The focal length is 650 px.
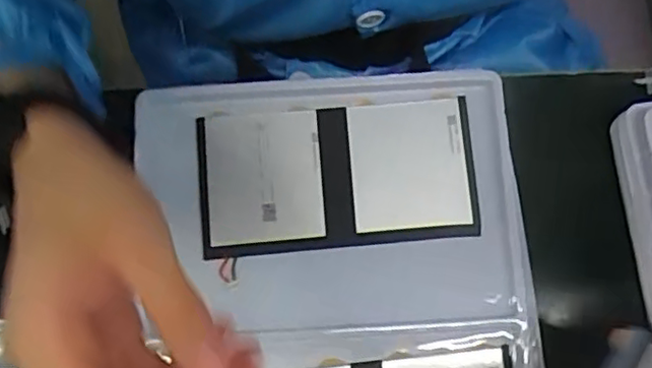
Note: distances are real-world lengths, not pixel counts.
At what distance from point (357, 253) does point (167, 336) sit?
188 mm

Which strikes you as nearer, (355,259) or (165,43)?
(355,259)

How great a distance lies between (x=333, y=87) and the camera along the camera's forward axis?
43.6 centimetres

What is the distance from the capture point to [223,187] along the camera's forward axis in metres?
0.42

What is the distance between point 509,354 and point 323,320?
11.4cm

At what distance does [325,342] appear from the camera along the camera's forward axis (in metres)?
0.40

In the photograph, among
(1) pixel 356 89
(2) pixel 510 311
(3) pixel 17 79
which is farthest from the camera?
(1) pixel 356 89

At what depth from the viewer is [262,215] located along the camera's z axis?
1.364ft

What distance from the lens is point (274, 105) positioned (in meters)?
0.43

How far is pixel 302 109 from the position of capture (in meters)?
0.43

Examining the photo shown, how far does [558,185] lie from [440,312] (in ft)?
0.46

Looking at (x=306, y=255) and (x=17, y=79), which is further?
(x=306, y=255)

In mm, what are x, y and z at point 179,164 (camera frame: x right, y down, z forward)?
(-94, -13, 419)

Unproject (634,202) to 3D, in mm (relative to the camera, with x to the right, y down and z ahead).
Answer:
(195, 12, 414)

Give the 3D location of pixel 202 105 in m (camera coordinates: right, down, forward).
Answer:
(-0.081, -0.052, 0.429)

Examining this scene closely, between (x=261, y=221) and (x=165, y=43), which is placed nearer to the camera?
(x=261, y=221)

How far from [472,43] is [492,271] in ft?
0.67

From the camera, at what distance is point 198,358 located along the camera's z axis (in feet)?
0.79

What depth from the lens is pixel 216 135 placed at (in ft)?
1.40

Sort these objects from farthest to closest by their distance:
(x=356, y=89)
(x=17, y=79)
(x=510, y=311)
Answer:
(x=356, y=89) > (x=510, y=311) > (x=17, y=79)

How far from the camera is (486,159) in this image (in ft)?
1.37

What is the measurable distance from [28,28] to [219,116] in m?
0.13

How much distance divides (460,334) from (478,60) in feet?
0.74
